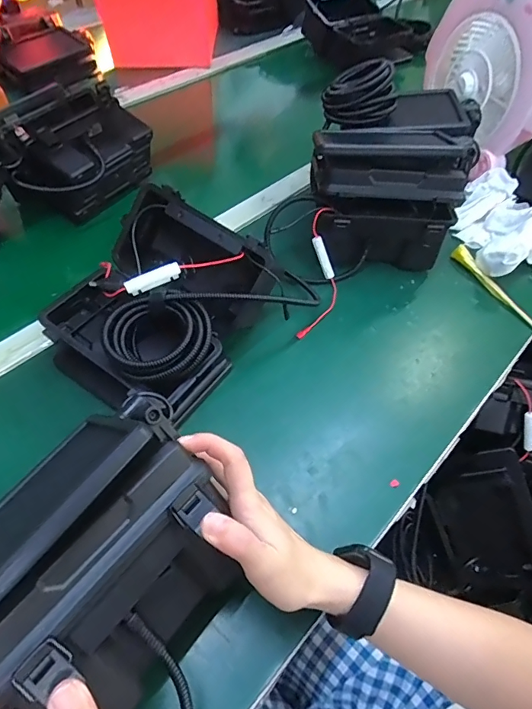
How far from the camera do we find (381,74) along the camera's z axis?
1.862ft

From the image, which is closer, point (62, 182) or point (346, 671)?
point (346, 671)

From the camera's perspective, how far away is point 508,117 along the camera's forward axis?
68.3cm

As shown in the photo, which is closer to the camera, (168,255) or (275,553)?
(275,553)

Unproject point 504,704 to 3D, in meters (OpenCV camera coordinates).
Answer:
(0.171, 0.250, 0.323)

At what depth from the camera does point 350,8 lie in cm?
105.9

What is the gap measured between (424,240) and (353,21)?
80.1 cm

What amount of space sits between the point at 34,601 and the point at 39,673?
0.116 ft

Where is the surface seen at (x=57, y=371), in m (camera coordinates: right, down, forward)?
(-0.230, 0.019, 0.498)

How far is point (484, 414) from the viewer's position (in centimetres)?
62.5

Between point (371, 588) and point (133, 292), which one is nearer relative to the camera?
point (371, 588)

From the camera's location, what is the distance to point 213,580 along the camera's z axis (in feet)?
1.067

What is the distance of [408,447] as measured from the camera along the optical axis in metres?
0.474

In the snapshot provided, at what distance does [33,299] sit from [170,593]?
1.870 ft

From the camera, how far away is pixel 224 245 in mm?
474

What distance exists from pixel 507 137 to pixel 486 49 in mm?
130

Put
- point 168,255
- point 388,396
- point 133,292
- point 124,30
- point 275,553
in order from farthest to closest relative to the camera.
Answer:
point 124,30 > point 168,255 > point 388,396 > point 133,292 > point 275,553

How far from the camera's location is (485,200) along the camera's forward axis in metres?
0.676

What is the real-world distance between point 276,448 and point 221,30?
114.6 centimetres

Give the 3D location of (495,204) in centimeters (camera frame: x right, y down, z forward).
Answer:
(33.7, -22.0, 66.2)

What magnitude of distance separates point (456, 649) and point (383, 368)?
281 millimetres

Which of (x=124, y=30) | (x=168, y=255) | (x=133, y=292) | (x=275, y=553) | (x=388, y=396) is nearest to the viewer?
(x=275, y=553)

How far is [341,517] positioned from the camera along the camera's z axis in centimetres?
41.8
